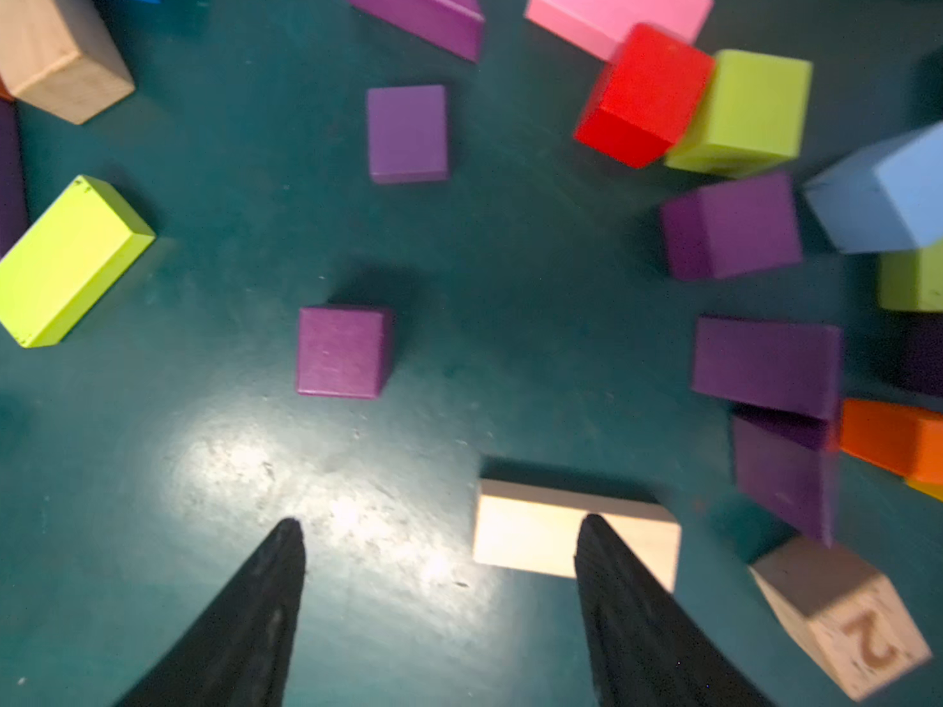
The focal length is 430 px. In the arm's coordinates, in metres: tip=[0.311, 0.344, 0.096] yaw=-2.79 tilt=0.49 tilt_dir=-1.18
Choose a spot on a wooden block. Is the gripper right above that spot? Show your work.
Wooden block: at (527, 531)
Where the gripper would land: (436, 440)
Offset right in the picture ≈ 0.036 m
Offset up in the picture ≈ -0.028 m
Picture right, in the arm's axes = (cos(yaw), sin(yaw)) = (cos(-2.79), sin(-2.79)) = (-0.939, -0.344)
Picture up, in the arm's axes = (-sin(yaw), cos(yaw)) = (0.344, -0.939)
Move = offset right × picture right + offset up × picture up = 0.036 × (-0.939, -0.344) + (-0.028) × (0.344, -0.939) = (-0.043, 0.014) m
New position = tip + move = (0.311, 0.344) + (-0.043, 0.014) = (0.268, 0.358) m
Length of the move = √((-0.043)² + 0.014²) = 0.045 m
Lined up (within 0.02 m)? 0.045 ≥ 0.02, so no
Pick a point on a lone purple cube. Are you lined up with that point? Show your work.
Lone purple cube: at (344, 353)
Where the gripper would land: (436, 440)
Offset right in the picture ≈ -0.032 m
Offset up in the picture ≈ 0.035 m
Picture right, in the arm's axes = (cos(yaw), sin(yaw)) = (cos(-2.79), sin(-2.79)) = (-0.939, -0.344)
Picture up, in the arm's axes = (-sin(yaw), cos(yaw)) = (0.344, -0.939)
Move = offset right × picture right + offset up × picture up = -0.032 × (-0.939, -0.344) + 0.035 × (0.344, -0.939) = (0.042, -0.022) m
New position = tip + move = (0.311, 0.344) + (0.042, -0.022) = (0.353, 0.322) m
Length of the move = √(0.042² + (-0.022)²) = 0.047 m
Lined up (within 0.02 m)? 0.047 ≥ 0.02, so no
